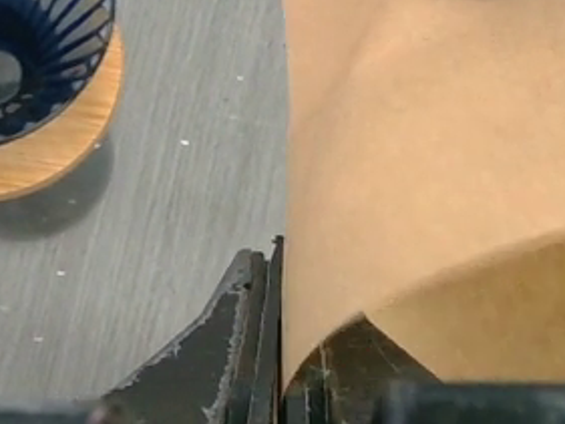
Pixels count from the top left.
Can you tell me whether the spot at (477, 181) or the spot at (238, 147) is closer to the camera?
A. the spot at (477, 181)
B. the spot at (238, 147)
A
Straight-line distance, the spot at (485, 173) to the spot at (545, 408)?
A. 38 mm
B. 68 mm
B
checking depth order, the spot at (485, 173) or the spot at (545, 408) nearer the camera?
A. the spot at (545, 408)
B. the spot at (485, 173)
A
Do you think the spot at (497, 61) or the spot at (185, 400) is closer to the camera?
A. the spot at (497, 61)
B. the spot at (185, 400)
B
